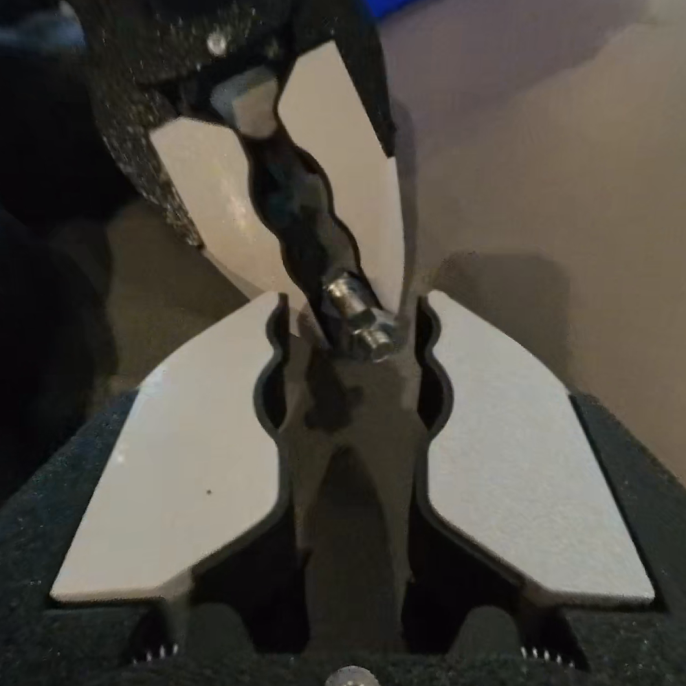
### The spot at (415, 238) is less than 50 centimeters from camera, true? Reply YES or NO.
YES

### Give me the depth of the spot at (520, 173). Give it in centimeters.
22.7 centimeters

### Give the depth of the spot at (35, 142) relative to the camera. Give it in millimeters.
275 millimeters

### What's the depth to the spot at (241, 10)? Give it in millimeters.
160 millimeters

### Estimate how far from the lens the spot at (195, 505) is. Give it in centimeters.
7.2 centimeters

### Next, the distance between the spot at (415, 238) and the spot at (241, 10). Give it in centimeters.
10.6 centimeters

